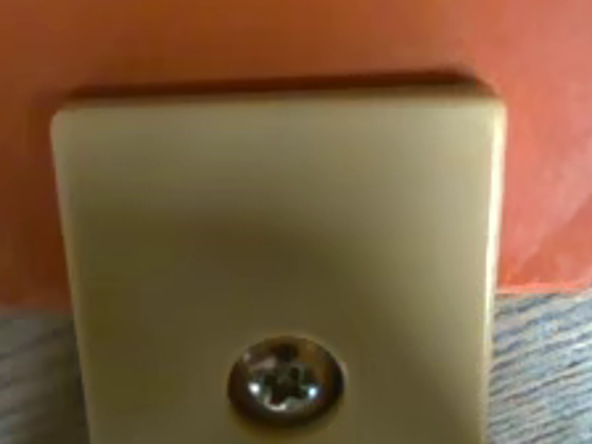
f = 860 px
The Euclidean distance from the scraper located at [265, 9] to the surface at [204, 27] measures 5mm.
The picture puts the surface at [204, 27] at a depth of 68mm.
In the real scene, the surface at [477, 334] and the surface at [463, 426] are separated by 9mm, point to point.
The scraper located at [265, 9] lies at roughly 68mm from the camera.
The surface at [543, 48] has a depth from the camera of 70mm.
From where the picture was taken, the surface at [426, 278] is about 69mm away.
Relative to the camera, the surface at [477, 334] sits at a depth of 71mm.
